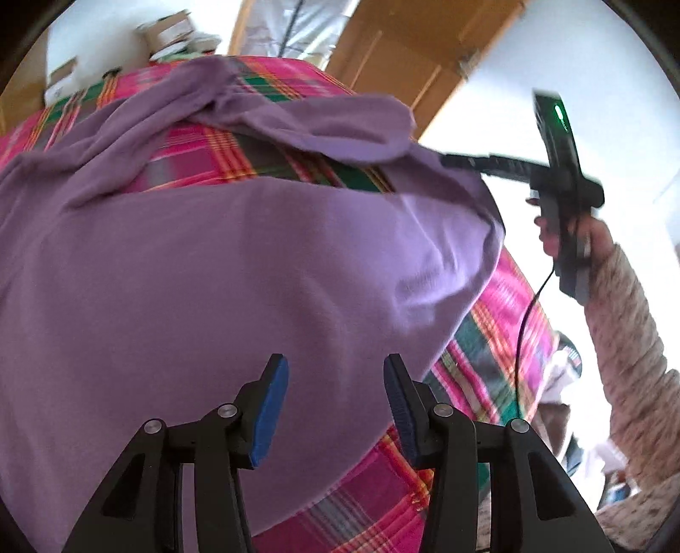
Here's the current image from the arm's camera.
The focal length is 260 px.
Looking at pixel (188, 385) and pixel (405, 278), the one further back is pixel (405, 278).
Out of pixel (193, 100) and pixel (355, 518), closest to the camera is pixel (355, 518).
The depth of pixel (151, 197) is 5.9 inches.
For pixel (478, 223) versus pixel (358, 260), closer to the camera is pixel (358, 260).
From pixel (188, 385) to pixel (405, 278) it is 6.1 inches.
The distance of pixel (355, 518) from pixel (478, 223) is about 10.8 inches.
